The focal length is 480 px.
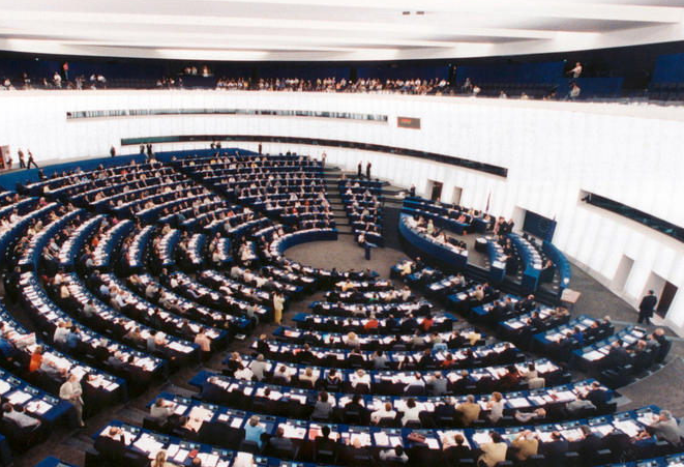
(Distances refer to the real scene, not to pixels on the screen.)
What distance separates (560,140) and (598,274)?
6478 millimetres

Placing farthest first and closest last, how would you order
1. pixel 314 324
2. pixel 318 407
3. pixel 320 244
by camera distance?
pixel 320 244, pixel 314 324, pixel 318 407

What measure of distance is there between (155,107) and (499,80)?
23777 mm

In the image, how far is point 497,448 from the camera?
331 inches

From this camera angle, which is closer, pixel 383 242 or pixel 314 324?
pixel 314 324

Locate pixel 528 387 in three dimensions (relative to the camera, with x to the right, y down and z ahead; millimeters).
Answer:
(4227, 3571, 11400)

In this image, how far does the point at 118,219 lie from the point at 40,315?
11.0 metres

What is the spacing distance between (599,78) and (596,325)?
16051mm

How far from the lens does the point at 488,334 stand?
1587 cm

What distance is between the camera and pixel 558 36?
25.2m

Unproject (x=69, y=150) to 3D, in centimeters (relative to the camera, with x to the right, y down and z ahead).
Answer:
(-1812, -548, 3064)

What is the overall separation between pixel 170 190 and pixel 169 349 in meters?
17.5

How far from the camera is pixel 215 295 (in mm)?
14915

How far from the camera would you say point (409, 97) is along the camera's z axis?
32200 millimetres

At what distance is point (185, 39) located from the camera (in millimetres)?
27094

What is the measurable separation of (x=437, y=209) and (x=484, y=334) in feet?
42.9

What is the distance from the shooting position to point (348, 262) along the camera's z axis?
22281 mm

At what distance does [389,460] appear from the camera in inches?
325

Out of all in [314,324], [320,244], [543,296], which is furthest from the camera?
[320,244]

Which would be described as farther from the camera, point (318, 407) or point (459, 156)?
point (459, 156)

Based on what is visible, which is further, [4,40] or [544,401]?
[4,40]

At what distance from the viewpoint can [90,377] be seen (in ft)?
31.1

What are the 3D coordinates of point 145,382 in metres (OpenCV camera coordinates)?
(-4.41, 3.34, 10.24)
